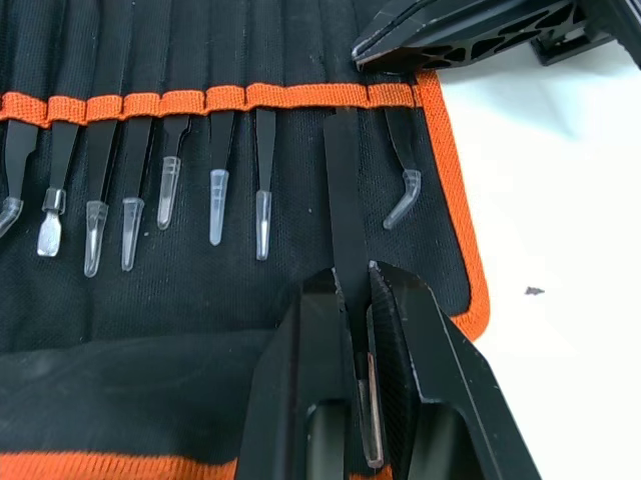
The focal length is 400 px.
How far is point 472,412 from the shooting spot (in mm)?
56

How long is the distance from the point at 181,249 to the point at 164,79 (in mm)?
65

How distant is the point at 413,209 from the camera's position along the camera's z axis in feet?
0.430

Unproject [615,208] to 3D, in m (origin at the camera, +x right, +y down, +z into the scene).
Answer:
(0.104, -0.010, 0.138)

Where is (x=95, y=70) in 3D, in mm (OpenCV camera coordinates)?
(-81, -60, 141)

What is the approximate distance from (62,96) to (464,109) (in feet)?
0.473

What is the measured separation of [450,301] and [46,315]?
120 mm

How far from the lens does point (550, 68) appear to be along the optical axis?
0.518 ft

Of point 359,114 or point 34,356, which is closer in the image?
point 34,356

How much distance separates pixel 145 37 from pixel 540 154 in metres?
0.153

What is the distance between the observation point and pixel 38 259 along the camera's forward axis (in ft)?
0.396

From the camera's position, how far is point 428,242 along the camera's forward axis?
0.128 metres

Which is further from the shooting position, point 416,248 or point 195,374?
point 416,248

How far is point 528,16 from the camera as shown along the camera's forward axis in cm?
12.5

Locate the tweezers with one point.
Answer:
[262, 150]

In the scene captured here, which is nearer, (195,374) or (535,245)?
(195,374)

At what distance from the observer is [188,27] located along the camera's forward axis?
0.149m

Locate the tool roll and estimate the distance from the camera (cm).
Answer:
[151, 331], 11.3 cm

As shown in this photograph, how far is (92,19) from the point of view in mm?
148
